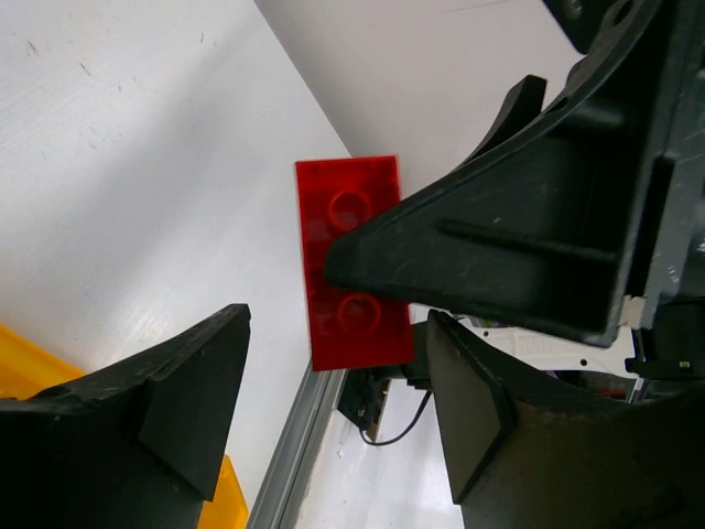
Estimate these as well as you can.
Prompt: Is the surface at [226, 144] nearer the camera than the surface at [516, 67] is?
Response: yes

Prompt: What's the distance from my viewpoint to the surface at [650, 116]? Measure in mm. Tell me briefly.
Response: 113 mm.

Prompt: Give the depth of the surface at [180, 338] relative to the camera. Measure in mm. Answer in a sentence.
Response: The depth is 109 mm.

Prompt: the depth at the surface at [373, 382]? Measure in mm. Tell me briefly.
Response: 619 mm or so.

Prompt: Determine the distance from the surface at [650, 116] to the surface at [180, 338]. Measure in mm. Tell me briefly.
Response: ~135 mm

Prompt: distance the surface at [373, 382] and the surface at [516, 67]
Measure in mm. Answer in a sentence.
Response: I'd say 464 mm.

